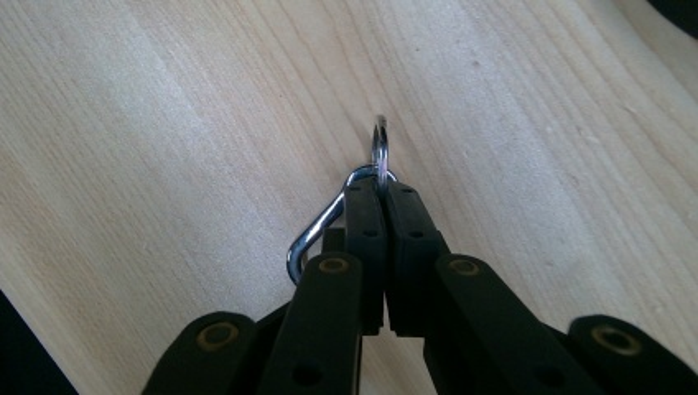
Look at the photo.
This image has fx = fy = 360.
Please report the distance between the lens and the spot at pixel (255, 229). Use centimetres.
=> about 12.0 cm
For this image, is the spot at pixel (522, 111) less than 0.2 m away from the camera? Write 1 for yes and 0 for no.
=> 1
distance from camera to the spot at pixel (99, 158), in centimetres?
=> about 11.7 cm
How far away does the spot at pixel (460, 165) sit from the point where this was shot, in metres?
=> about 0.118 m
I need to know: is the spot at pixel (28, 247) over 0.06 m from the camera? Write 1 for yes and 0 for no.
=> 1
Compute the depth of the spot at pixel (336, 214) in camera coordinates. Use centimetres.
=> about 11.9 cm
